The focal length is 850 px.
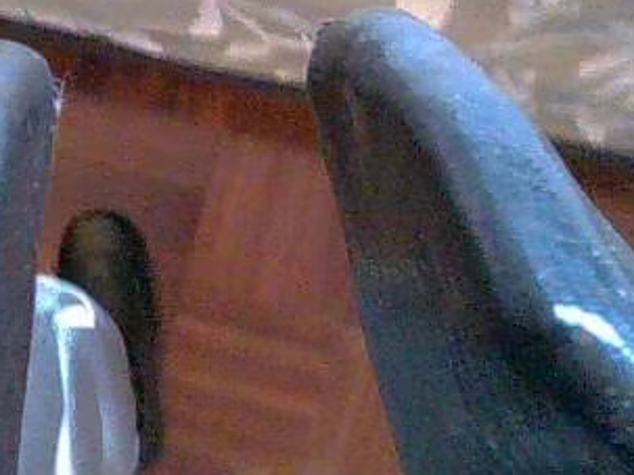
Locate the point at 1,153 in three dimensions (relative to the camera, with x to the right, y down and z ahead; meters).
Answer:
(-0.027, -0.007, 0.067)

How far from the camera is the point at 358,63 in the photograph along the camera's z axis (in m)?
0.086

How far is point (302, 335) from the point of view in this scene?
27.79 inches

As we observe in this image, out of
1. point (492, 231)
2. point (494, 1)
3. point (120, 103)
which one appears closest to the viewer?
point (492, 231)

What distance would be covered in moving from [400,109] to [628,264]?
0.075 feet

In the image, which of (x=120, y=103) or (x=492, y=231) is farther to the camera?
(x=120, y=103)

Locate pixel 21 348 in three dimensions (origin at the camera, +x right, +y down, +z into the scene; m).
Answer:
(-0.027, 0.010, 0.073)

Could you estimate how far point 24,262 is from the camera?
0.072 meters

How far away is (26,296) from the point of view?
0.243ft

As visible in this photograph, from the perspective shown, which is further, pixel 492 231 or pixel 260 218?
pixel 260 218

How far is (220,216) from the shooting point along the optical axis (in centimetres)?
69.2

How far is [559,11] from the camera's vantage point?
367 millimetres

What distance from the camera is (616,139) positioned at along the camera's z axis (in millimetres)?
481

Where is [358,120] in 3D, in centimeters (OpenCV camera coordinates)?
(0.4, -1.2, 8.7)

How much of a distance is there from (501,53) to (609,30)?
4.7cm

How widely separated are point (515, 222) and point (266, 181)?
633 millimetres

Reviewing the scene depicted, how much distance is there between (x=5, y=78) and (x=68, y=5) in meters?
0.373

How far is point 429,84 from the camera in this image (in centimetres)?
7.6

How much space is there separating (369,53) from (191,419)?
2.121ft

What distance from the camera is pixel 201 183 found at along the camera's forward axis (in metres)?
0.688

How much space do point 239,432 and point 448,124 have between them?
0.659 m

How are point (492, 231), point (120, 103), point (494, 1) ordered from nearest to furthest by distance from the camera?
point (492, 231) → point (494, 1) → point (120, 103)

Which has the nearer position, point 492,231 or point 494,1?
point 492,231
